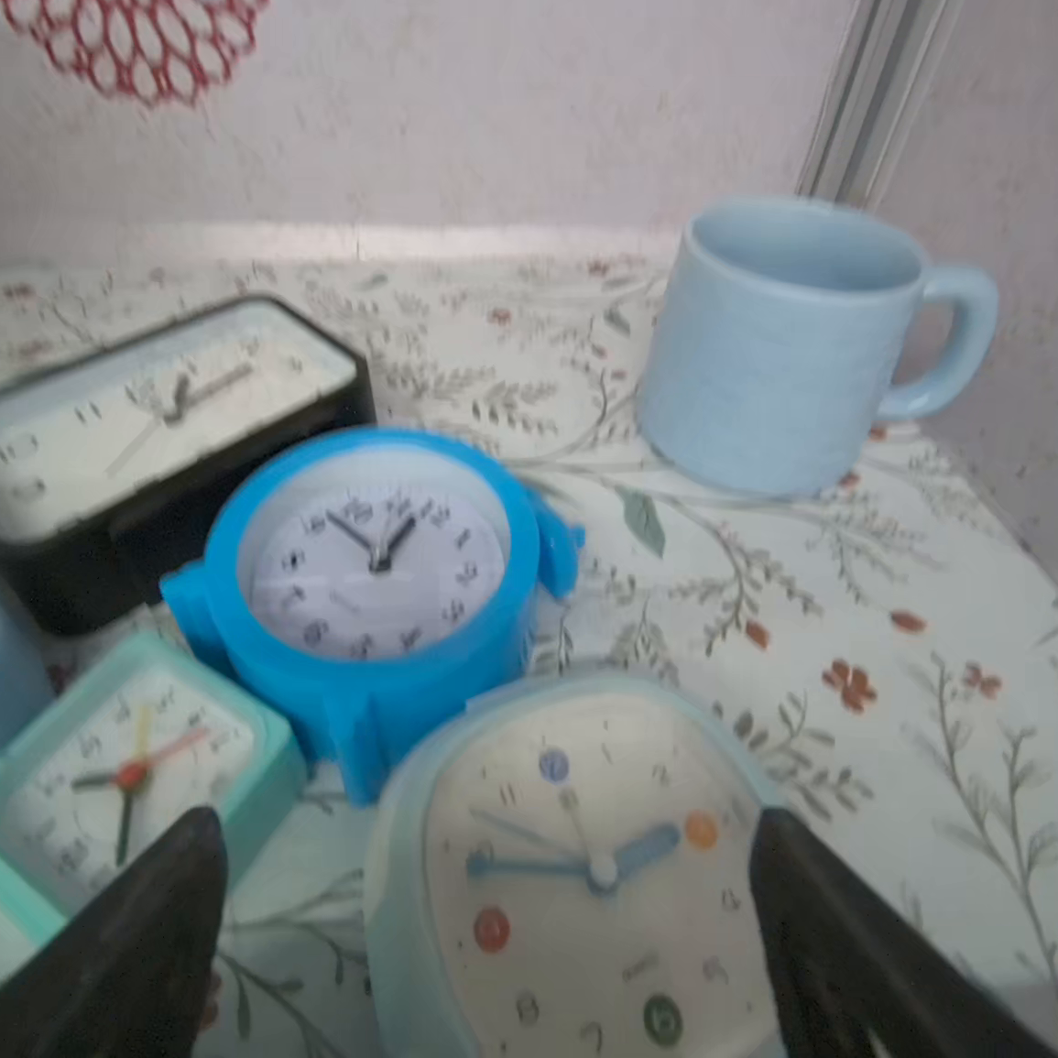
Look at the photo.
Operator: width check, the blue alarm clock near <384, 548> vs 0.2 m: is it wider
A. No
B. Yes
Robot: A
Operator: width check, the light blue mug near <750, 387> vs 0.3 m: is it wider
A. Yes
B. No
Robot: B
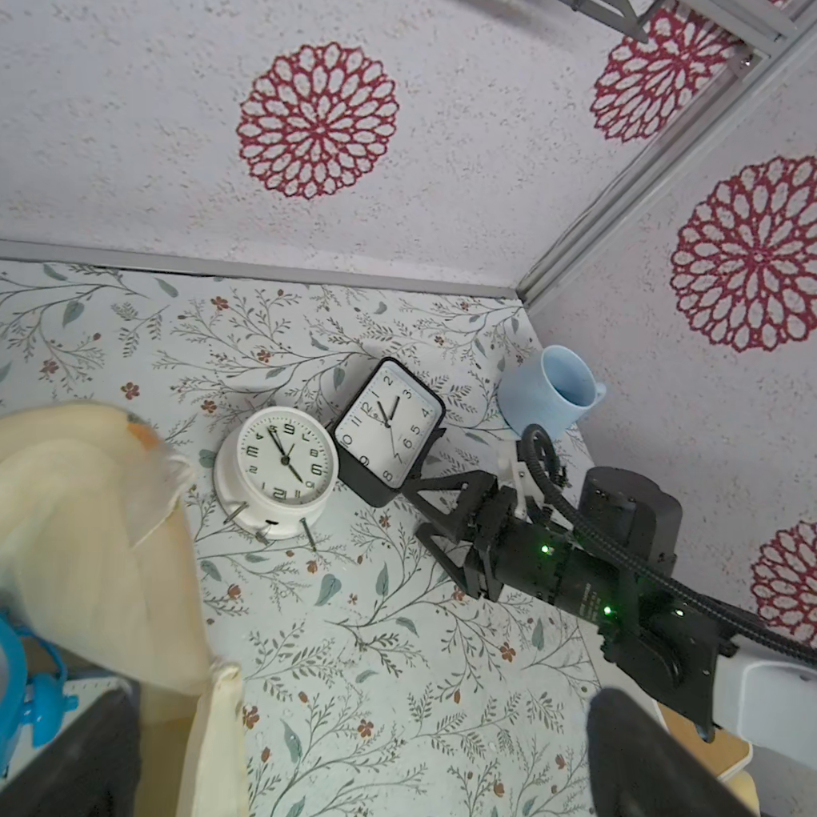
Operator: width check, the white rounded clock near <277, 459> vs 0.2 m: is it wider
A. No
B. Yes
Robot: A
Operator: width check, the black clock near <384, 432> vs 0.2 m: is it wider
A. No
B. Yes
Robot: A
